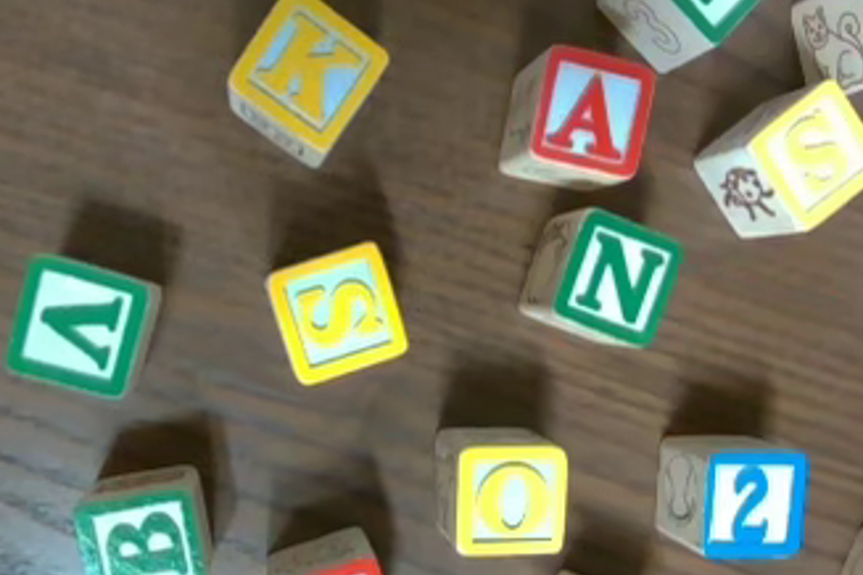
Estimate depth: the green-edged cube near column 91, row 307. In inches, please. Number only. 8.3
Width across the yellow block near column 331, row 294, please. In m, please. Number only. 0.030
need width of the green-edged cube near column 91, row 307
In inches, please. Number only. 1.3
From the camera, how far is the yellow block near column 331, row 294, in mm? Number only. 218
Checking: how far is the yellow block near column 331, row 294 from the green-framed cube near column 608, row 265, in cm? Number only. 7.3
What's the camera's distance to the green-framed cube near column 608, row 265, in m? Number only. 0.225
